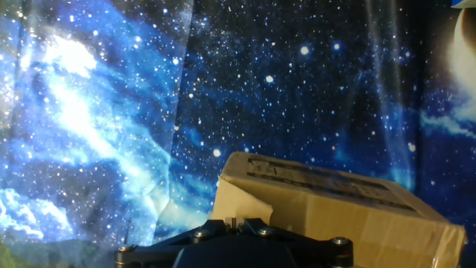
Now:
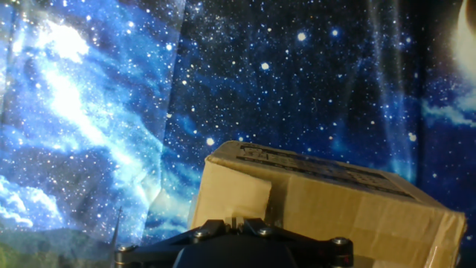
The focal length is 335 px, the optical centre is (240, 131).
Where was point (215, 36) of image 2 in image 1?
[220, 51]
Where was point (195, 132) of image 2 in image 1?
[202, 144]
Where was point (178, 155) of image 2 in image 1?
[186, 167]
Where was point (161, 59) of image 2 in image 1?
[167, 73]
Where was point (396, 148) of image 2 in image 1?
[396, 158]
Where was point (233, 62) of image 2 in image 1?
[239, 76]
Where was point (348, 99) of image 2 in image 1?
[350, 110]
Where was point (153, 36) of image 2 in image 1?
[160, 50]
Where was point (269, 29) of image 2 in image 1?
[273, 43]
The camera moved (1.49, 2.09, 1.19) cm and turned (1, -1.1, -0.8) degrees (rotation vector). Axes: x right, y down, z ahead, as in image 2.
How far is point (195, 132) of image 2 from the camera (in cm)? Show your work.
In image 1: (202, 144)
Lens distortion: small
Corrected for the turn = (202, 144) rotated by (-1, 1.1, 0.8) degrees = (208, 149)
Disparity in y = 149 − 132 = 17 px
Pixels from centre = 149 − 131 = 18 px
Depth = (focal length × move down − pixels from centre × move ahead) ÷ disparity = (335 × 2.09 − 18 × 1.19) ÷ 17 = (700.15 − 21.42) ÷ 17 = 678.73 ÷ 17 = 39.9 cm
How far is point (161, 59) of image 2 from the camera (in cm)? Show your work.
In image 1: (167, 73)
Lens distortion: small
Corrected for the turn = (167, 73) rotated by (-1, 1.1, 0.8) degrees = (175, 78)
Disparity in y = 78 − 59 = 19 px
Pixels from centre = 78 − 131 = -53 px
Depth = (focal length × move down − pixels from centre × move ahead) ÷ disparity = (335 × 2.09 − (-53) × 1.19) ÷ 19 = (700.15 − (-63.07)) ÷ 19 = 763.22 ÷ 19 = 40.2 cm
